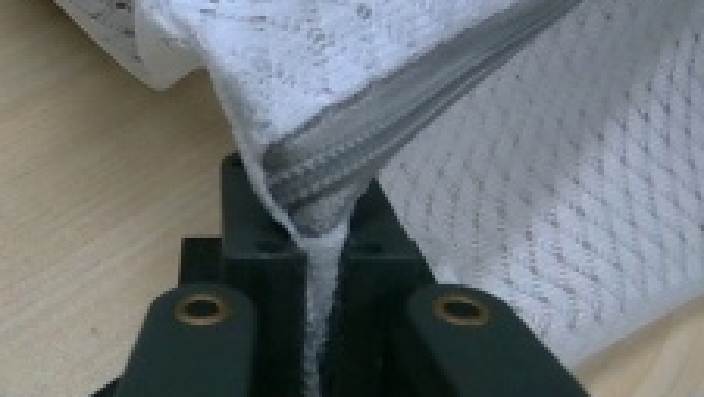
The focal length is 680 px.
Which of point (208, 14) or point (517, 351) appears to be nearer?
point (517, 351)

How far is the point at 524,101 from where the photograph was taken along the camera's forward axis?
6.57 inches

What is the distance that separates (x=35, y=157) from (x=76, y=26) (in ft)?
0.148

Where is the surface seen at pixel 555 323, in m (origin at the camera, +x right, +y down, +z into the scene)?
(0.038, 0.024, 0.142)

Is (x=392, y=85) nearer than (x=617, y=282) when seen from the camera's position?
Yes

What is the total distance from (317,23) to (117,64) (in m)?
0.098

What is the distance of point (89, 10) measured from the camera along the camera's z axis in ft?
0.474

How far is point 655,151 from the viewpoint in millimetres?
177

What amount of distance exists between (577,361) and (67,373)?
0.099 m

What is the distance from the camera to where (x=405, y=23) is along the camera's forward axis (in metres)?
0.095

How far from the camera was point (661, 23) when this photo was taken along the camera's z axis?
182 mm

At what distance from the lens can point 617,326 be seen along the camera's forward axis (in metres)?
0.158

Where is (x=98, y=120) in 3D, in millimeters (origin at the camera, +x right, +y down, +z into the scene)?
(-62, -19, 158)

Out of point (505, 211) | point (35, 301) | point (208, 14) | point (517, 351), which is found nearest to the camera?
point (517, 351)

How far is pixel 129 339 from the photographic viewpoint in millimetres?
132

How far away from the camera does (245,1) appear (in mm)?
99

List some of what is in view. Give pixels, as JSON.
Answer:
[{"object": "zipper", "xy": [527, 7]}]
